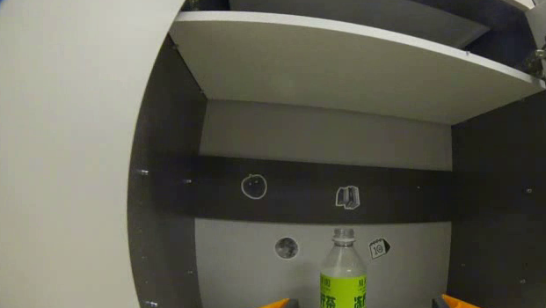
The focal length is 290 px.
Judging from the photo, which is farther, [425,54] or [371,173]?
[371,173]

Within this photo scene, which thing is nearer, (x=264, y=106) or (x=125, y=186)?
(x=125, y=186)

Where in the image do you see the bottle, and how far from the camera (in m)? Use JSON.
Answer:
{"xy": [342, 292], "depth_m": 0.307}

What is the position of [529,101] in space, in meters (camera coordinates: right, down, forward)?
(0.361, -0.098, 0.276)

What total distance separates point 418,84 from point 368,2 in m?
0.19

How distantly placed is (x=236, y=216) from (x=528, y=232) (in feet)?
1.53

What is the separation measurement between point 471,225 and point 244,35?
50.0 cm

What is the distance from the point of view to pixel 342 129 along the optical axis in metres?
0.49

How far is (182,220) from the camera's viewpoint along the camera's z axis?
0.41m

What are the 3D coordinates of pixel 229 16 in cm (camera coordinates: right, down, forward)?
(-5.7, -16.0, 26.4)

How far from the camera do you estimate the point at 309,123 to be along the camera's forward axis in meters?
0.50

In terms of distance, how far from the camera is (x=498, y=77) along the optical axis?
0.27 metres

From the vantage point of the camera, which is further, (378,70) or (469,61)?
(378,70)

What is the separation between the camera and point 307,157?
485 millimetres

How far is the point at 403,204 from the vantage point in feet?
1.52

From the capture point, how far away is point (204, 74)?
402 millimetres

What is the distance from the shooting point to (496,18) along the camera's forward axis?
30.7 centimetres

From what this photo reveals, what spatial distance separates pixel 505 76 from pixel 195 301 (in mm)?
619
